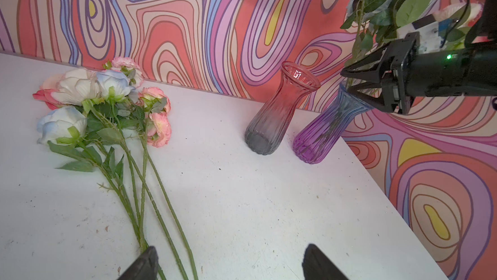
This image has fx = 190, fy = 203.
Prompt: In the camera view, does sliding the pink-grey vase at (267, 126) toward the frilly pink bloom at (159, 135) mean moving it right or left?
Response: Left

Prompt: Would it be false to say the pink-grey vase is to the left of the frilly pink bloom from the camera's view?
Response: Yes

